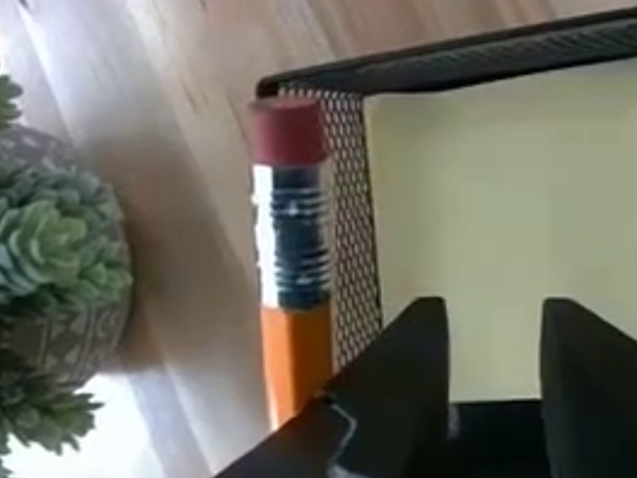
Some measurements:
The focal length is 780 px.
please estimate depth for the surface at (563, 136)
Answer:
approx. 17.6 cm
What's farther from the viewpoint: the surface at (348, 392) or the surface at (423, 80)?
Answer:
the surface at (423, 80)
Which is farther from the spot the photo was taken from, the surface at (599, 324) or the surface at (249, 312)?
Answer:
the surface at (249, 312)
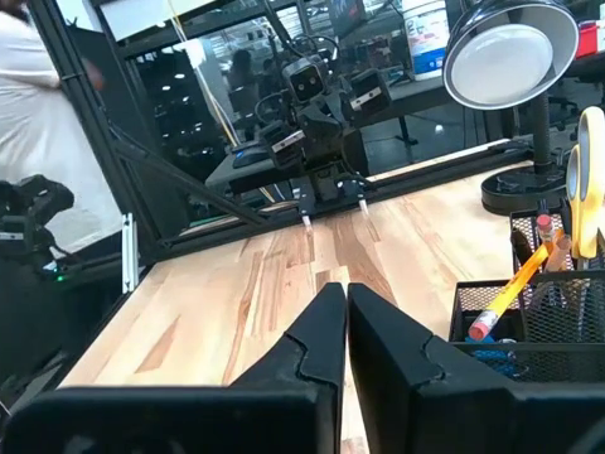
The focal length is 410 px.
please estimate depth for the surface at (392, 397)
Answer:
approx. 6.7 cm
What's farther from the viewpoint: the surface at (214, 309) or the surface at (151, 271)?
Answer:
the surface at (151, 271)
Which is farther from the spot the photo was taken from, the surface at (334, 259) or the surface at (226, 246)?
Answer:
the surface at (226, 246)
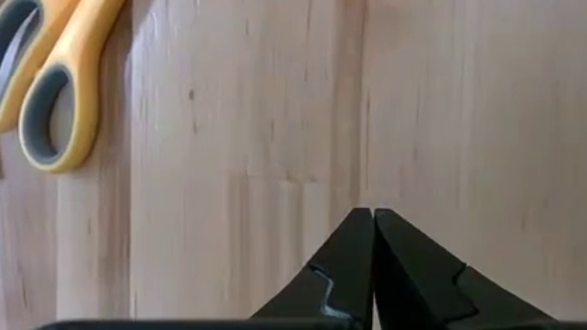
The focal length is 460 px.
please estimate depth for the surface at (208, 148)
Answer:
approx. 17.1 cm
What's farther from the viewpoint: the surface at (306, 257) or the surface at (250, 325)?
Answer:
the surface at (306, 257)
Which is farther from the spot the photo was taken from, the surface at (96, 117) or the surface at (542, 215)?
Answer:
the surface at (96, 117)
